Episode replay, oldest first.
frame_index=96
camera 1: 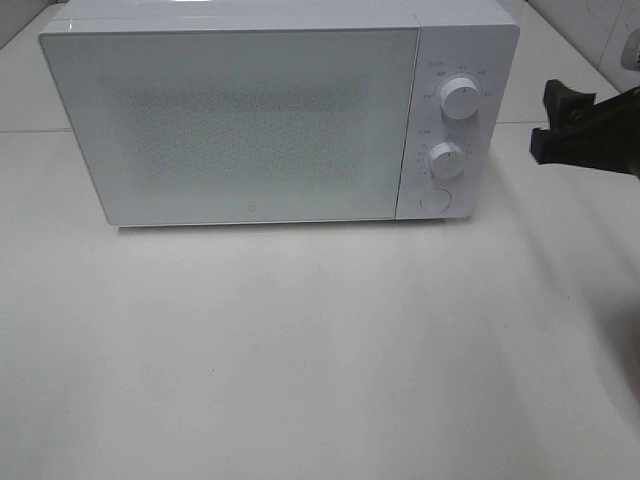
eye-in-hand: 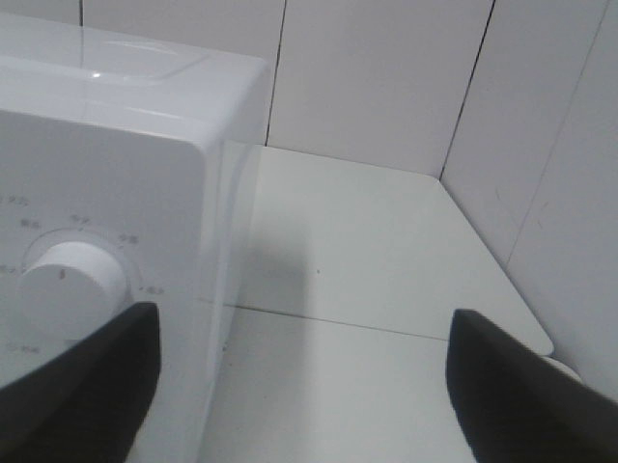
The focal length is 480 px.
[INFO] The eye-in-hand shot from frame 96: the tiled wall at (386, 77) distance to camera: 91 cm
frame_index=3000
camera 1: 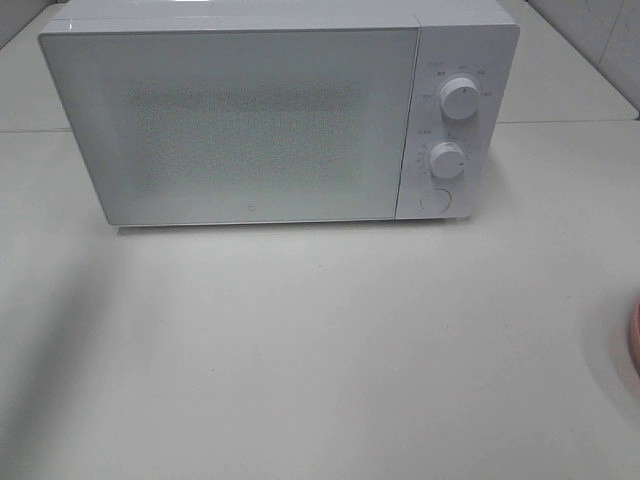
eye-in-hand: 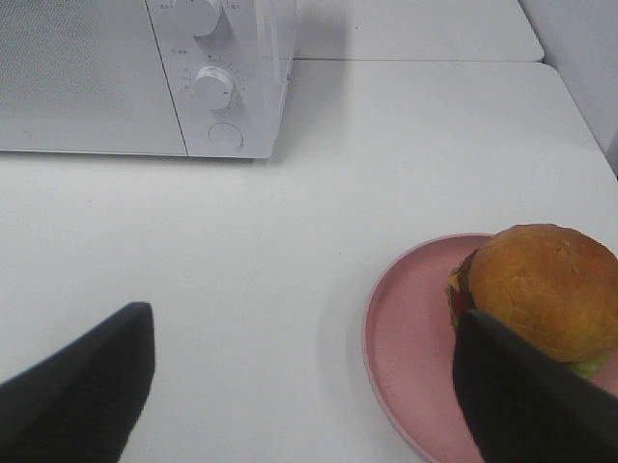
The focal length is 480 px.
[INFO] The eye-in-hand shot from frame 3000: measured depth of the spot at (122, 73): 46 cm
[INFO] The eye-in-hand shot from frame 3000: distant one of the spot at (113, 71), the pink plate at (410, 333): the spot at (113, 71)
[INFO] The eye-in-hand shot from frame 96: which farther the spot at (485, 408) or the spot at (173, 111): the spot at (173, 111)
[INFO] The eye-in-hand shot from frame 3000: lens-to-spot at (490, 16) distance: 76 cm
